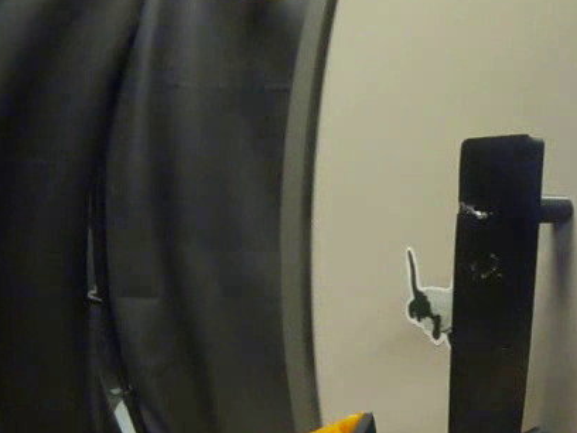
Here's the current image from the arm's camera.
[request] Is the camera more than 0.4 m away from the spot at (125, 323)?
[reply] Yep
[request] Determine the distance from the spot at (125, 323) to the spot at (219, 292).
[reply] About 0.192 m apart.
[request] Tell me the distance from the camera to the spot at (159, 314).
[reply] The camera is 0.789 m from the spot at (159, 314).
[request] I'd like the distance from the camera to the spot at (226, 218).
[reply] The camera is 0.764 m from the spot at (226, 218).
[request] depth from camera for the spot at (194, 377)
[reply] Approximately 0.801 m.
